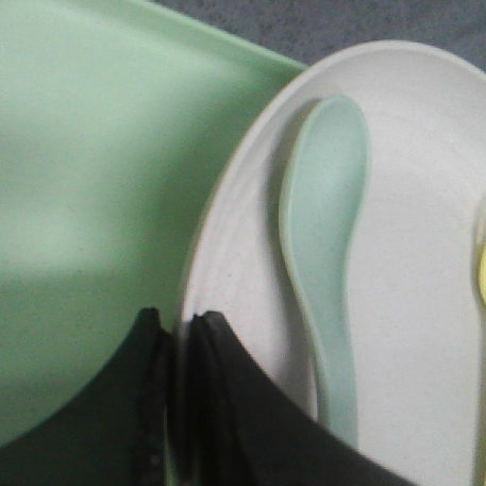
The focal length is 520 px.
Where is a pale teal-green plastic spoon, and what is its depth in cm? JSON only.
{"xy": [325, 177], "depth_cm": 17.5}
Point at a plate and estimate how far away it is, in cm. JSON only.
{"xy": [448, 130], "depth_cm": 20.7}
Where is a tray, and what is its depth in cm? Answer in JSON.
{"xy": [79, 123], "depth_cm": 17.0}
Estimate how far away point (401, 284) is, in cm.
19.9
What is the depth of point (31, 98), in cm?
16.2
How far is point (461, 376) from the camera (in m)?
0.210
